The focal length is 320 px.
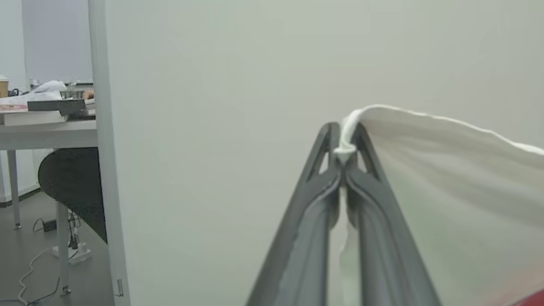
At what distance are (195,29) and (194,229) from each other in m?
0.37

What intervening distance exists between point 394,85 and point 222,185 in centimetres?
37.1

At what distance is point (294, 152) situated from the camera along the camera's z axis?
1.989ft

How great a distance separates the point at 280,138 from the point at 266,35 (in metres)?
0.19

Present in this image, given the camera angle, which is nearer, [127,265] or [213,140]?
[213,140]

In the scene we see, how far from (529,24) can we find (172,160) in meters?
0.72

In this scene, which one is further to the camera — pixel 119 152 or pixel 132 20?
pixel 119 152

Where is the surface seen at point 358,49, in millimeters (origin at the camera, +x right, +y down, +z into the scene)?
(155, -187, 548)

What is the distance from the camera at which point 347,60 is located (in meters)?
0.55

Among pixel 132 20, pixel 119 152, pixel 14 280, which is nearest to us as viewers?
pixel 132 20

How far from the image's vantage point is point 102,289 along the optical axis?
1.50 m

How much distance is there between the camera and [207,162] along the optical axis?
62.1 cm

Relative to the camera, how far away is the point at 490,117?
1.862ft

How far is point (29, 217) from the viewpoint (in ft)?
7.63

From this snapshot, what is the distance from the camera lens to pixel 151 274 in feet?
2.24

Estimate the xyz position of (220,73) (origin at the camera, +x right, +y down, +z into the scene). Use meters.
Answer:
(-0.091, -0.142, 0.575)

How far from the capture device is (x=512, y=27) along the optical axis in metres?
0.52
